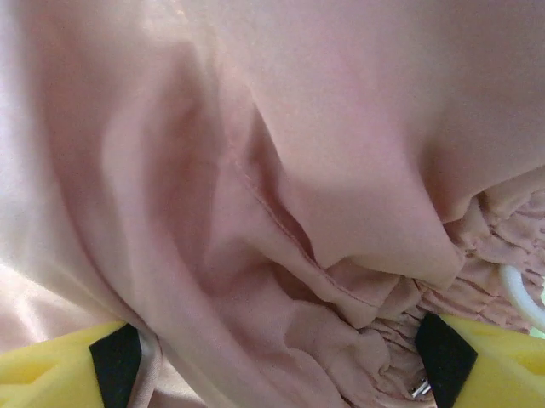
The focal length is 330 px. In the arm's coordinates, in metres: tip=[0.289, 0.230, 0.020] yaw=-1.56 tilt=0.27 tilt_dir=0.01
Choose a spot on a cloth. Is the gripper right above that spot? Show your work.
Cloth: pixel (258, 182)
Where the gripper would land: (281, 334)
Offset right in the picture ≈ -0.005 m
Offset up in the picture ≈ 0.043 m
Picture right, in the arm's axes = (cos(yaw), sin(yaw)) = (cos(-1.56), sin(-1.56)) = (0.011, -1.000)
Picture up, in the arm's axes = (-sin(yaw), cos(yaw)) = (1.000, 0.011)
Move = offset right × picture right + offset up × picture up = -0.005 × (0.011, -1.000) + 0.043 × (1.000, 0.011) = (0.043, 0.005) m
Goal = tip + move = (0.289, 0.230) + (0.043, 0.005) = (0.332, 0.235) m
Length of the move = √(0.043² + 0.005²) = 0.043 m
Lined up (within 0.02 m)? 0.043 ≥ 0.02, so no
